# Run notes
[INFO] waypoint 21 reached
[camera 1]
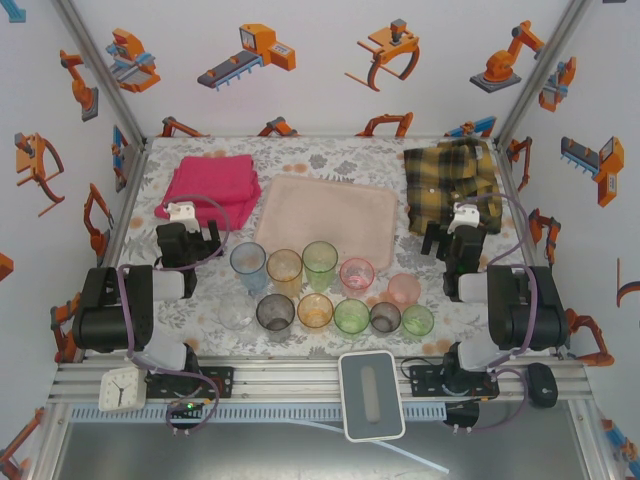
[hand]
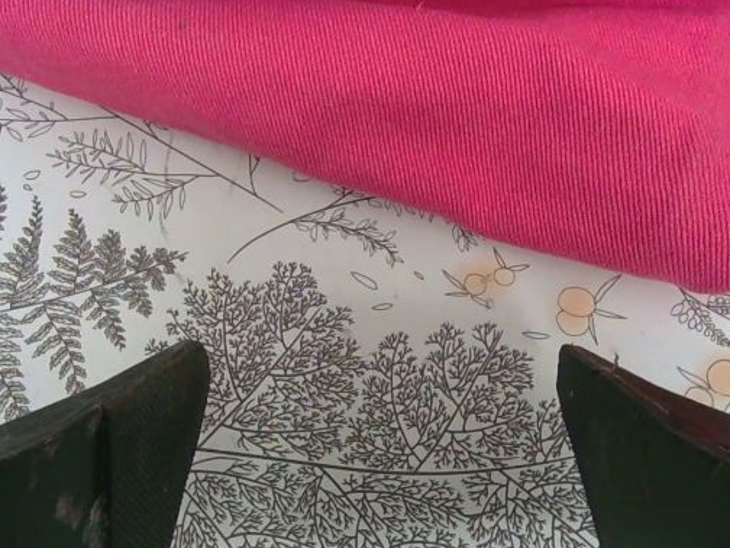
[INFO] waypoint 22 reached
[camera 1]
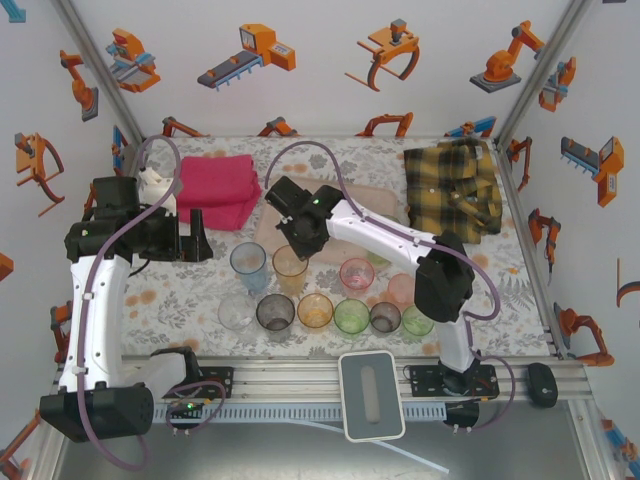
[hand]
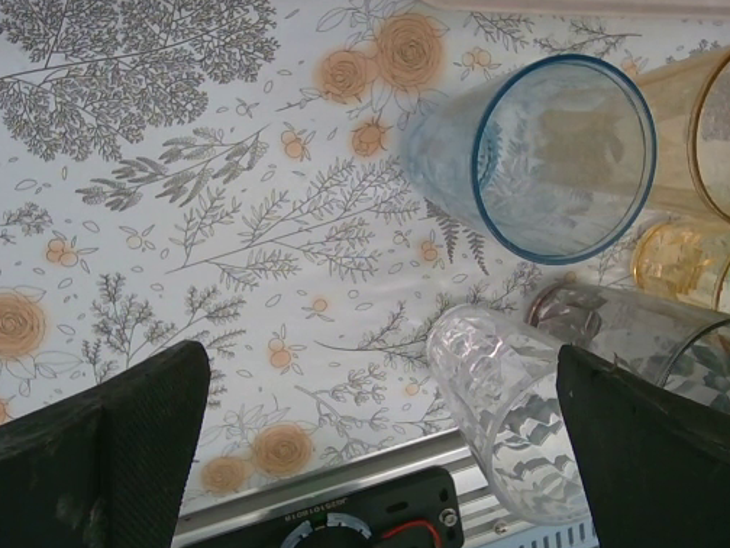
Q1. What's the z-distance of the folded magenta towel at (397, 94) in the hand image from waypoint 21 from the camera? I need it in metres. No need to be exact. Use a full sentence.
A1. The folded magenta towel at (397, 94) in the hand image from waypoint 21 is at a depth of 0.16 metres.

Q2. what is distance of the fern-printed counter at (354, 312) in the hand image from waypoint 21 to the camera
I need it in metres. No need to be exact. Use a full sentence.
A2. In camera coordinates, the fern-printed counter at (354, 312) in the hand image from waypoint 21 has a depth of 0.17 metres.

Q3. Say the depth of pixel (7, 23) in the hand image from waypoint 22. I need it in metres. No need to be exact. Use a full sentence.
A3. From where the picture was taken, pixel (7, 23) in the hand image from waypoint 22 is about 0.29 metres away.

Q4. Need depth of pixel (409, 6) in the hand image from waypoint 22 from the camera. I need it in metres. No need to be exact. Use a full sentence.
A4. Pixel (409, 6) in the hand image from waypoint 22 lies at roughly 0.33 metres from the camera.

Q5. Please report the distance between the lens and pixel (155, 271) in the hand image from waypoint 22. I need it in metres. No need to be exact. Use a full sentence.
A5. The estimated depth of pixel (155, 271) in the hand image from waypoint 22 from the camera is 0.34 metres.

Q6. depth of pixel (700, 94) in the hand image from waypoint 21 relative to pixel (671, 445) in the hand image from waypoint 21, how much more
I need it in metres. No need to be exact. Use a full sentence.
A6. The depth of pixel (700, 94) in the hand image from waypoint 21 exceeds that of pixel (671, 445) in the hand image from waypoint 21 by 0.07 metres.

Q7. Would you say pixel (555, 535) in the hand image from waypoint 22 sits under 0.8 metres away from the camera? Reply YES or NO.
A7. YES.

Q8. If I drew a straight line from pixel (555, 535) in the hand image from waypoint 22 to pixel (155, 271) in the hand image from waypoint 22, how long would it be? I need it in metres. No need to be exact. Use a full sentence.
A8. distance from pixel (555, 535) in the hand image from waypoint 22 to pixel (155, 271) in the hand image from waypoint 22 is roughly 0.37 metres

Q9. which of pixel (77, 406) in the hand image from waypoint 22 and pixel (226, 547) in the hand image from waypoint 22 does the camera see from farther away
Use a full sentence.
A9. Between pixel (77, 406) in the hand image from waypoint 22 and pixel (226, 547) in the hand image from waypoint 22, the one lying at greater depth is pixel (226, 547) in the hand image from waypoint 22.

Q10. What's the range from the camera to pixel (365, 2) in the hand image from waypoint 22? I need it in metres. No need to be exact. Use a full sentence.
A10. The depth of pixel (365, 2) in the hand image from waypoint 22 is 0.33 metres.

